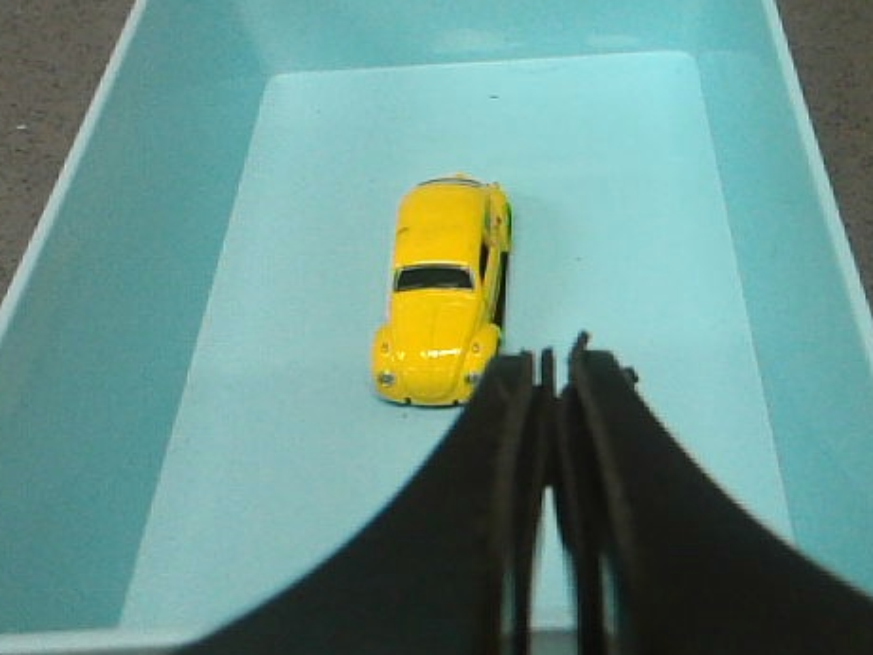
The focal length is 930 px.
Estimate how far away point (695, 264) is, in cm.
39.0
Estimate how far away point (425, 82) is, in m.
0.477
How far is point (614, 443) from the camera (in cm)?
9.3
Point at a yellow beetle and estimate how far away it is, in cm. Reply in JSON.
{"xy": [440, 336], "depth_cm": 33.9}
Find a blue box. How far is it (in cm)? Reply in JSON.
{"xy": [171, 438], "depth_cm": 34.8}
